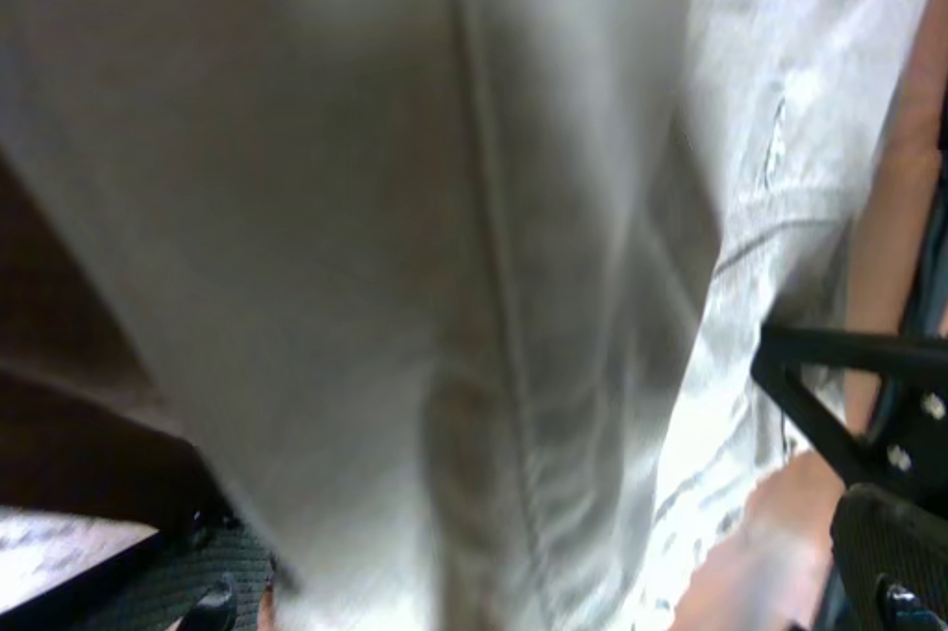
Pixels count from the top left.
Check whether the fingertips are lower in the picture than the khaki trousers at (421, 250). yes
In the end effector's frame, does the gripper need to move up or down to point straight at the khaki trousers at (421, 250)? up
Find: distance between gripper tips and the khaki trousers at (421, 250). about 4.9 cm
